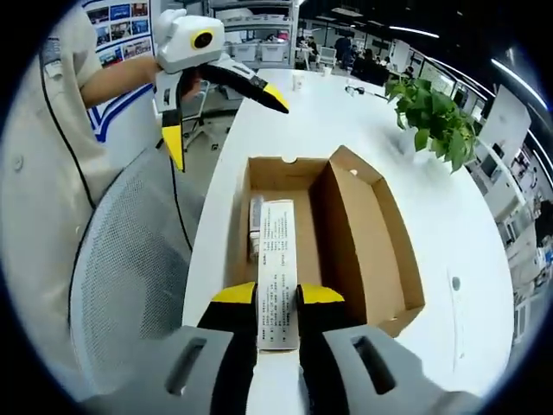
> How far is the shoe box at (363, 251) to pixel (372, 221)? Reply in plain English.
Straight-line distance, the shoe box at (363, 251) to pixel (372, 221): 9.7cm.
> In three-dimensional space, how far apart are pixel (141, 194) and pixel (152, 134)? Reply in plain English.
Pixel (152, 134) lies at a distance from pixel (141, 194) of about 200.1cm.
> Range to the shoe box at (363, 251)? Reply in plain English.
Along the camera's viewing axis, the shoe box at (363, 251) is 22.9cm out.
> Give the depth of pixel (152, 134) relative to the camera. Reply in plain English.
Pixel (152, 134) appears at a camera distance of 162.5cm.
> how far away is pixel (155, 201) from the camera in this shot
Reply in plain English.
In this image, the depth of pixel (155, 201) is roughly 27.0cm.
